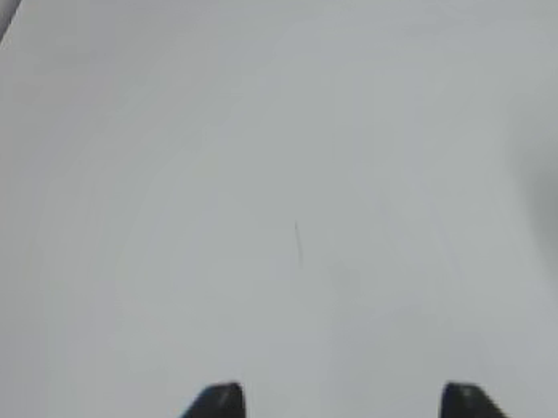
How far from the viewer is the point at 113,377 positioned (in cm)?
42.4

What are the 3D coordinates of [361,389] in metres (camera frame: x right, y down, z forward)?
(0.043, 0.094, 0.404)

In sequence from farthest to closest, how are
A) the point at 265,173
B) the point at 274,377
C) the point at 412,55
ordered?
the point at 412,55, the point at 265,173, the point at 274,377

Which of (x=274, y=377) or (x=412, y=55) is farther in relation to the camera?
(x=412, y=55)

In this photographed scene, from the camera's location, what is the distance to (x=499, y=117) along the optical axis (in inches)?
21.57

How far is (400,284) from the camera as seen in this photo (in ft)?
1.477

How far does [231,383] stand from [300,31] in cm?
33.1

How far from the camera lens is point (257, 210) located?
502mm

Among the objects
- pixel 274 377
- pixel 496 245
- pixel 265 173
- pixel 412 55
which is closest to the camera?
pixel 274 377

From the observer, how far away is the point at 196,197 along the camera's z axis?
1.690 feet

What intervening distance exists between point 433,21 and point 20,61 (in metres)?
0.331

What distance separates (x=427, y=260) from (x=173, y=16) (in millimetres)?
334

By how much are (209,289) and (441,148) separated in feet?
0.617

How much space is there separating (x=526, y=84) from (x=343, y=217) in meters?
0.187

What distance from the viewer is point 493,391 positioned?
397mm

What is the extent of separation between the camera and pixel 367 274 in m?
0.458

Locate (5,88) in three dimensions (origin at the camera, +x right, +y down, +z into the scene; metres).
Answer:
(-0.207, -0.091, 0.618)

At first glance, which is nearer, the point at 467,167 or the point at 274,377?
the point at 274,377

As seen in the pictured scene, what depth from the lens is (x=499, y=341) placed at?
41.8 cm

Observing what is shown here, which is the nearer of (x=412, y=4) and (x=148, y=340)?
(x=148, y=340)

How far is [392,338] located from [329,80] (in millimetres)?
238

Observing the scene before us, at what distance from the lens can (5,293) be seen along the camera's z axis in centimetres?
47.2

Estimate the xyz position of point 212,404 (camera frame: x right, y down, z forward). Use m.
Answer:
(-0.009, 0.027, 0.107)
